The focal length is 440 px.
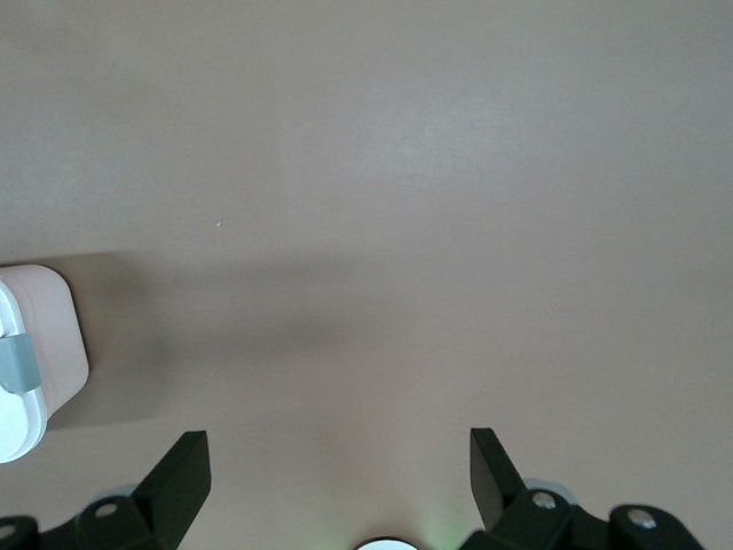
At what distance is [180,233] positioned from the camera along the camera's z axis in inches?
23.99

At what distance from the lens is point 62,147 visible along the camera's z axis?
586mm

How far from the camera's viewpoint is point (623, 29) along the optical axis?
0.556 metres

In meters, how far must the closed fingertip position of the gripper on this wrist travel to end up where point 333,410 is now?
0.521

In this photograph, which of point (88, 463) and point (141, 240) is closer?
point (141, 240)

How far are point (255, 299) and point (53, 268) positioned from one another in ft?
0.942

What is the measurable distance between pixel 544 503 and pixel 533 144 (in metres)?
0.563

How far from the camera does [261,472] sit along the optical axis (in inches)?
26.96

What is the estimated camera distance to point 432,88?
571 mm

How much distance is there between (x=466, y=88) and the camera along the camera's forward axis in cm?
57.1

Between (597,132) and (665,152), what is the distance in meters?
0.099

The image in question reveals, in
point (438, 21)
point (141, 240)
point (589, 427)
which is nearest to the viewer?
point (438, 21)

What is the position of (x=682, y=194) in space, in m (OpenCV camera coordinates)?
(0.427, -0.113, 0.599)

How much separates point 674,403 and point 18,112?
3.307 ft

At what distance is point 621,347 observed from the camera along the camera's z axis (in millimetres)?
643

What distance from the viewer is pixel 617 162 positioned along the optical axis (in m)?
0.590

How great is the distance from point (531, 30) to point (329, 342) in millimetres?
492

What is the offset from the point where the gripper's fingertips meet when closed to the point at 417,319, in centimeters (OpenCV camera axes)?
(8.0, 0.1, 47.1)

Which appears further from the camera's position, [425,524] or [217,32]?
[425,524]

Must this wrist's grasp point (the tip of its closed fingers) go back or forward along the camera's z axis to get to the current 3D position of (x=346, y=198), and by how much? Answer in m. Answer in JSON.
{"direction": "forward", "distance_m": 0.436}

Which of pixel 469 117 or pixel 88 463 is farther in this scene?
pixel 88 463

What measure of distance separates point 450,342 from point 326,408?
0.209 metres

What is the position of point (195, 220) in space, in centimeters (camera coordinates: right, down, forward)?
(-23.8, -7.7, 60.6)

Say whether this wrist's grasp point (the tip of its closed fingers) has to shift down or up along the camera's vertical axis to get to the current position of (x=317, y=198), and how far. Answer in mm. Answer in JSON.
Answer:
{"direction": "up", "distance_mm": 165}

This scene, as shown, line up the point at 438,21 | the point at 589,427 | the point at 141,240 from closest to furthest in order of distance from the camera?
the point at 438,21 → the point at 141,240 → the point at 589,427

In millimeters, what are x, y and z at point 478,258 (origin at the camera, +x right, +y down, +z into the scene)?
(151, -26, 617)

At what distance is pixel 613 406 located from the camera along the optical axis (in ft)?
2.171
